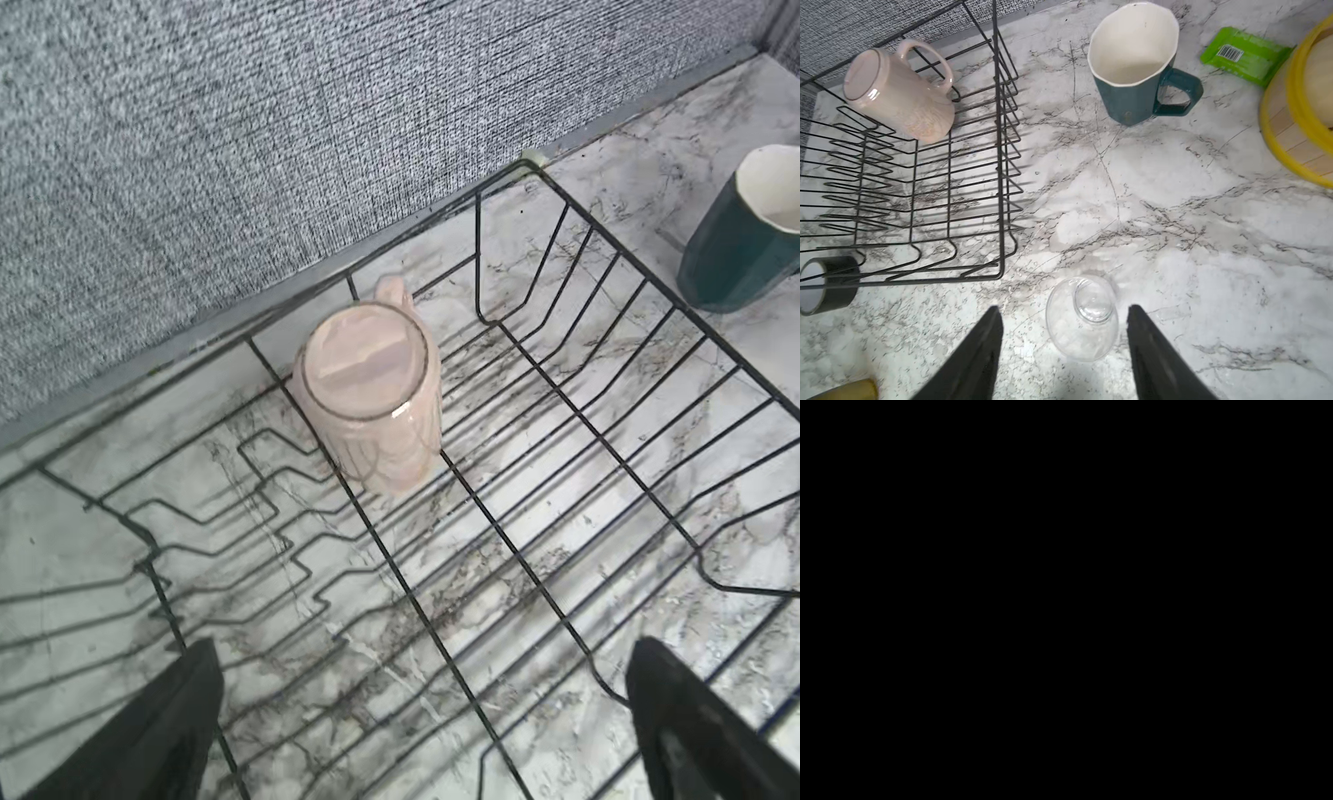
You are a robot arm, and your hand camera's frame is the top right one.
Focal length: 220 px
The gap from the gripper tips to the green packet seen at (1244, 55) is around 34.9 cm.
